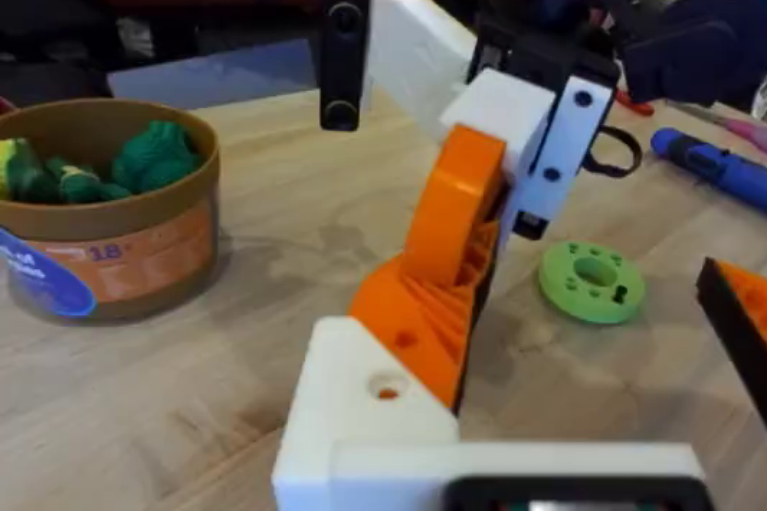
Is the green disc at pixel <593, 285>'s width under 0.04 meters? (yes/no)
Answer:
no
